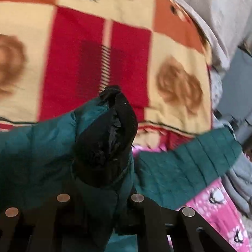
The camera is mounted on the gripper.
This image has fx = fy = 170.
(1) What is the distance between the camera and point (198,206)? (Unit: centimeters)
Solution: Around 40.5 cm.
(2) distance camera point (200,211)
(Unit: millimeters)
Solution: Around 394 mm.
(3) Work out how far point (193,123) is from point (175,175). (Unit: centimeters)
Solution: Around 18.7 cm.
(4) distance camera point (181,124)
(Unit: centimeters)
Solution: Around 50.0 cm.
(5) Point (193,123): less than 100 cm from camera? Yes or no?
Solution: Yes.
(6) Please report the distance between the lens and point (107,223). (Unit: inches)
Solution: Around 3.0 in.
